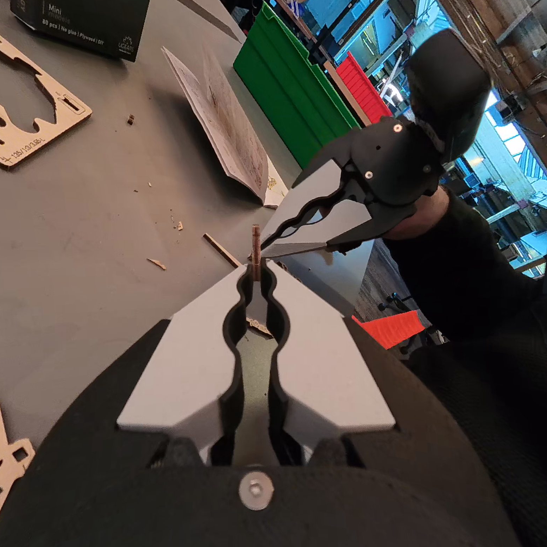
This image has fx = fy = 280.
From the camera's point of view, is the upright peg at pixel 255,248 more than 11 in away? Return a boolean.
False
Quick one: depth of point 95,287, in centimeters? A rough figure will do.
14 cm
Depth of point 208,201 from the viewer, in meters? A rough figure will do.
0.26 m
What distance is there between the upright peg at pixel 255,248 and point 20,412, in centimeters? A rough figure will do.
11 cm
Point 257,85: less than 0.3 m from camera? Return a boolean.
False
